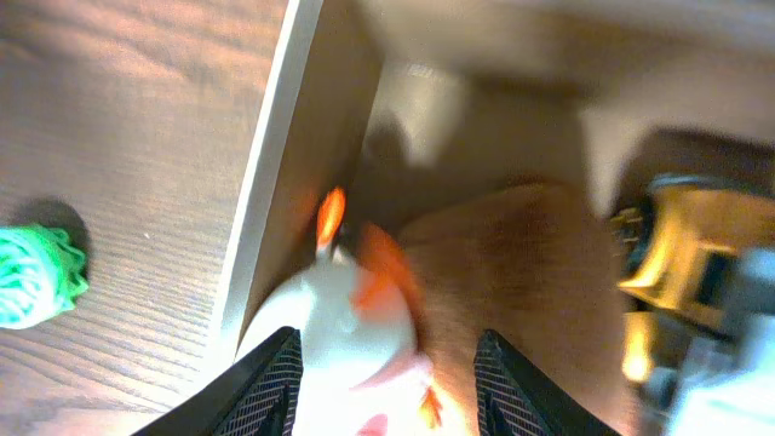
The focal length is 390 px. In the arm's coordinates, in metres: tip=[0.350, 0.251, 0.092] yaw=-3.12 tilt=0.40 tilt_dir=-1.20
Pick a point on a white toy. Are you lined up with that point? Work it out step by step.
White toy: at (351, 327)
Spot straight below the gripper: (390, 339)
Gap right in the picture: about -0.011 m
Gap up in the picture: about 0.003 m
Picture right, in the arm's axes = (cos(yaw), sin(yaw)) = (cos(-3.12), sin(-3.12)) = (-1.000, -0.022)
Picture up, in the arm's axes = (-sin(yaw), cos(yaw)) = (0.022, -1.000)
Move = gap right * picture right + gap up * picture up = -0.011 * (-1.000, -0.022) + 0.003 * (0.022, -1.000) = (0.011, -0.003) m
Goal = tip + move = (0.350, 0.251) + (0.011, -0.003) = (0.361, 0.248) m
Distance to move = sqrt(0.011^2 + (-0.003)^2) = 0.011 m
Lined up (within 0.02 m)? 0.011 < 0.02, so yes
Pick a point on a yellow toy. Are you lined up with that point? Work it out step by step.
Yellow toy: at (678, 262)
Spot straight below the gripper: (390, 339)
Gap right in the picture: about 0.091 m
Gap up in the picture: about 0.018 m
Picture right, in the arm's axes = (cos(yaw), sin(yaw)) = (cos(-3.12), sin(-3.12)) = (-1.000, -0.022)
Picture up, in the arm's axes = (-sin(yaw), cos(yaw)) = (0.022, -1.000)
Move = gap right * picture right + gap up * picture up = 0.091 * (-1.000, -0.022) + 0.018 * (0.022, -1.000) = (-0.091, -0.020) m
Goal = tip + move = (0.350, 0.251) + (-0.091, -0.020) = (0.259, 0.231) m
Distance to move = sqrt((-0.091)^2 + (-0.020)^2) = 0.093 m
Lined up (within 0.02 m)? 0.093 >= 0.02, so no
